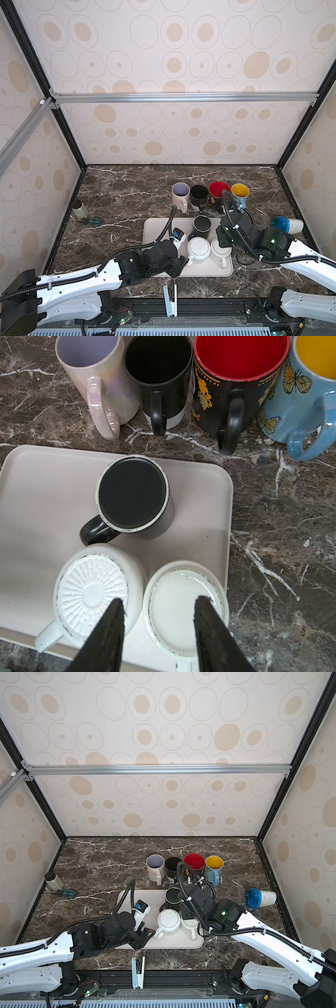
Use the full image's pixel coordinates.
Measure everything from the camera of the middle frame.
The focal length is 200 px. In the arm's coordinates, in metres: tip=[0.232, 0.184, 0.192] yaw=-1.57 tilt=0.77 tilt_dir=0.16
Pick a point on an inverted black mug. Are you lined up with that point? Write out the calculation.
Inverted black mug: at (133, 496)
Spot straight below the gripper: (173, 583)
Offset right in the image ≈ -0.038 m
Offset up in the image ≈ 0.080 m
Image right, in the arm's axes = (cos(yaw), sin(yaw)) = (cos(-1.57), sin(-1.57)) = (0.001, -1.000)
Image up, in the arm's axes = (-sin(yaw), cos(yaw)) = (1.000, 0.001)
Move = offset right × image right + offset up × image up = -0.038 × (0.001, -1.000) + 0.080 × (1.000, 0.001) = (0.080, 0.038) m
Goal = tip + move = (0.232, 0.184) + (0.080, 0.038) = (0.312, 0.222) m
Distance to move = √(0.080² + 0.038²) = 0.089 m
Lined up (within 0.02 m)? 0.089 ≥ 0.02, so no
